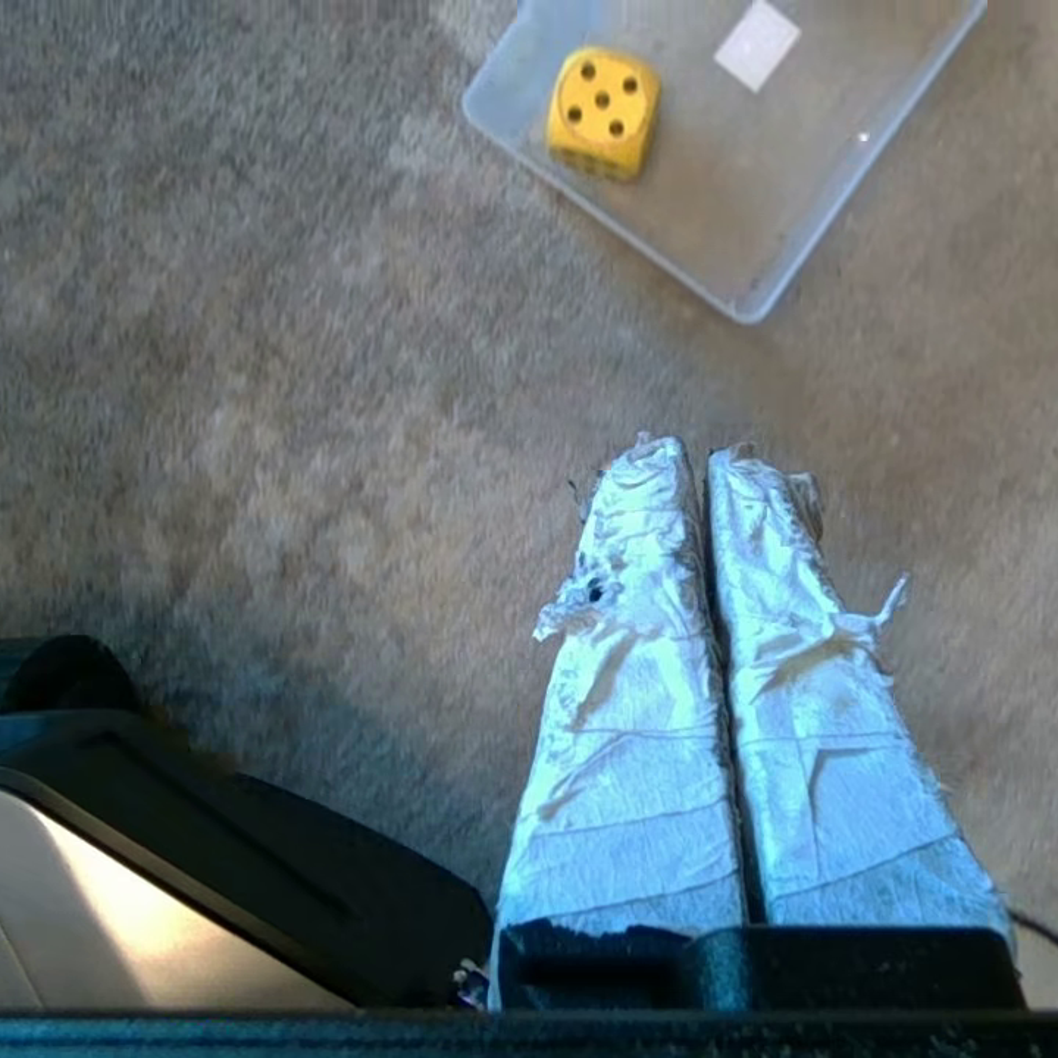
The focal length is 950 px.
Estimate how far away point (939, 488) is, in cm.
54.4
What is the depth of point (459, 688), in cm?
56.3
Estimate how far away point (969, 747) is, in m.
0.565
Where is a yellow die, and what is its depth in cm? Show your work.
Position in the image: (601, 119)
Edge pixels: (551, 99), (655, 125)
Size in pixels = √((655 - 551)² + (125 - 99)²) = 107 px
Real size ≈ 5.3 cm
Distance from the camera = focal length · real size / size in pixels = 950 · 5.3 / 107 = 47.1 cm
